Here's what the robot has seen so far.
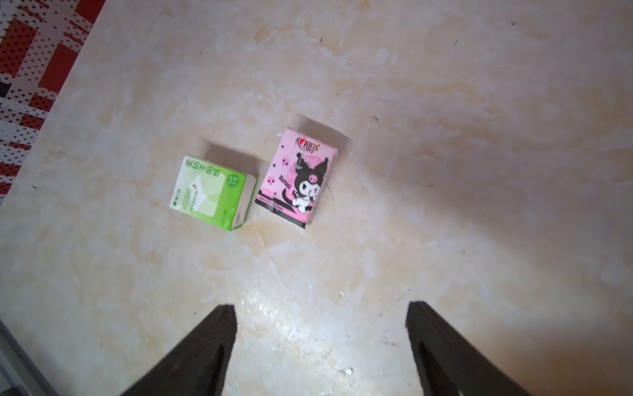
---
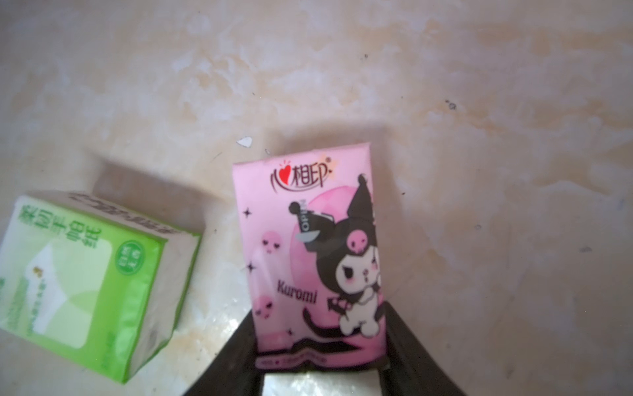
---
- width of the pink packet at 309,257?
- around 0.043 m
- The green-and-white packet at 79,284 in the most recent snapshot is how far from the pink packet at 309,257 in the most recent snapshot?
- around 0.091 m
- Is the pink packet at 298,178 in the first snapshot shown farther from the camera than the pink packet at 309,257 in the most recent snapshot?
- yes
